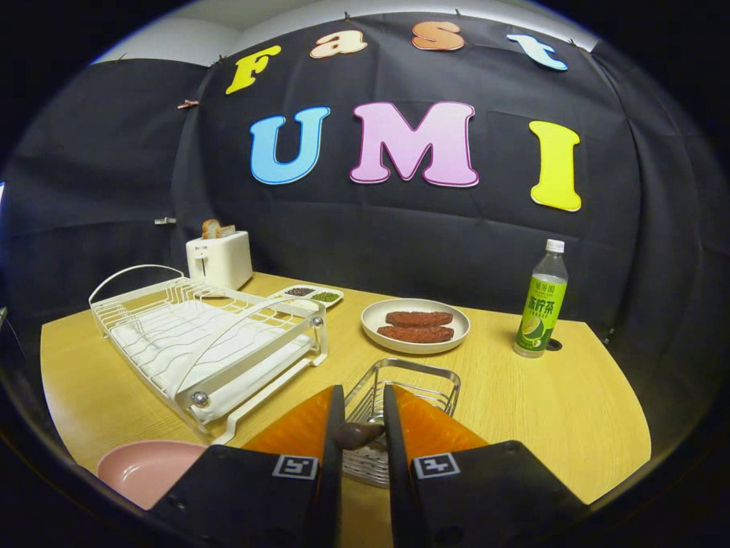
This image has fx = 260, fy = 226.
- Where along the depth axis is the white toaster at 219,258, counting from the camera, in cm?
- Approximately 55.5cm
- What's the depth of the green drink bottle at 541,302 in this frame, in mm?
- Approximately 326mm
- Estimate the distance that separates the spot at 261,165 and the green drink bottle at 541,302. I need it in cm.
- Approximately 88.4cm
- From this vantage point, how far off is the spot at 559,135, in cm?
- Approximately 47.1cm
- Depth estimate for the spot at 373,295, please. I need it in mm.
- Approximately 653mm
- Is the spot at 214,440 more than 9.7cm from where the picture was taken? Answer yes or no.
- Yes
